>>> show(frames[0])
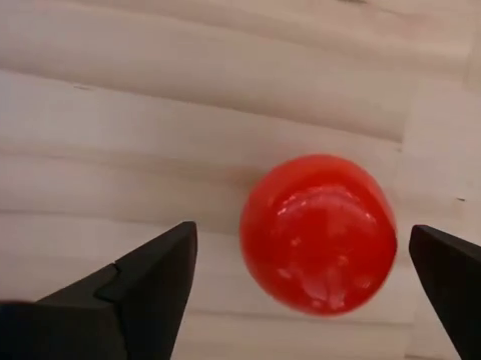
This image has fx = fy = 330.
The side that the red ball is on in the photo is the right.
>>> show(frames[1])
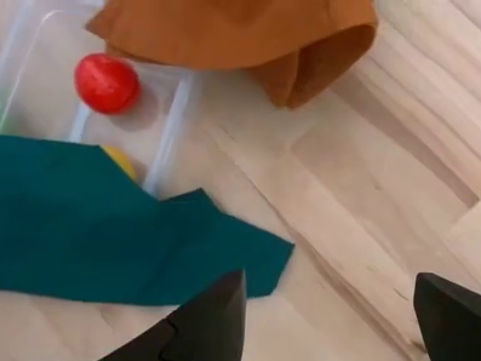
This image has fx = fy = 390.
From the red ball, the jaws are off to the right as seen in the photo.
